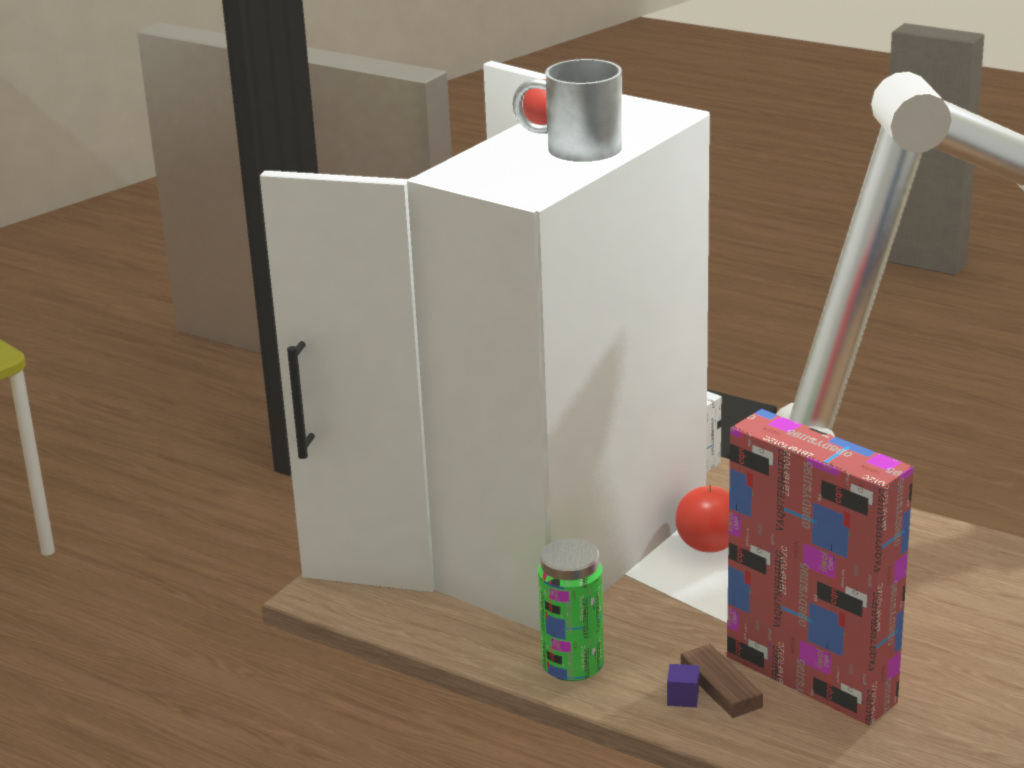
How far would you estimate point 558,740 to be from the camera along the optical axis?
346.5 centimetres

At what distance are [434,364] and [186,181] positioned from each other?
2.811 metres

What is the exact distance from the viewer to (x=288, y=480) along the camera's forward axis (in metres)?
4.317

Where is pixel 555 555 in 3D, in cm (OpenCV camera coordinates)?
(4.6, 18.0, 202.9)

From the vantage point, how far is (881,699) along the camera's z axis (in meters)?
1.989

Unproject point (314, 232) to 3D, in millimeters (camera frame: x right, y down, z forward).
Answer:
(-209, -160, 2047)

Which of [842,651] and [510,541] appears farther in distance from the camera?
[510,541]

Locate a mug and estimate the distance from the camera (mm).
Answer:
(578, 109), 2002 mm

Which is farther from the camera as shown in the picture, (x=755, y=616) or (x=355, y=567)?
(x=355, y=567)

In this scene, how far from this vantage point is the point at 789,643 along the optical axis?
6.642 feet

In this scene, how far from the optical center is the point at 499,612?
2.185m

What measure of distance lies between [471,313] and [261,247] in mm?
2119

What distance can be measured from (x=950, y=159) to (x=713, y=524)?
2990mm

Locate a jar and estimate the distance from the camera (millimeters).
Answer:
(571, 609), 2024 millimeters

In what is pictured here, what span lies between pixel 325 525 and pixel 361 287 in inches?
12.36

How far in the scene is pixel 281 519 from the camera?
4171mm

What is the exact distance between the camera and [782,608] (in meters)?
2.012

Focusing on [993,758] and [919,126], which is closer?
[993,758]

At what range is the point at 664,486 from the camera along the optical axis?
2.276 m
